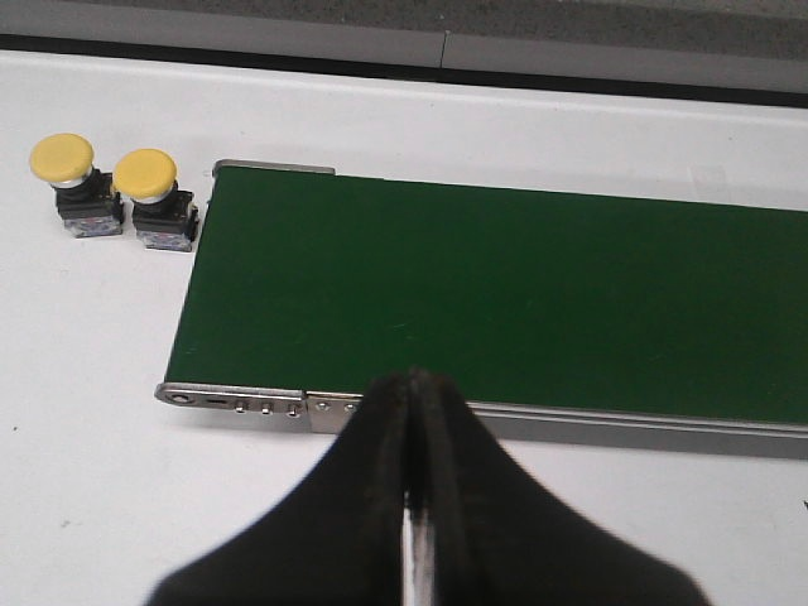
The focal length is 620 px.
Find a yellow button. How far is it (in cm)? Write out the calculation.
Pixel: (59, 157)
Edge pixels: (29, 158), (92, 158)
Size in pixels = 92 − 29 = 63 px
Actual size ≈ 3.8 cm
Depth = focal length × actual size / size in pixels = 620 × 3.8 / 63 = 37.4 cm
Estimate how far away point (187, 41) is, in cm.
54.4
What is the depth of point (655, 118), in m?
0.565
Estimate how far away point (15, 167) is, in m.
0.479
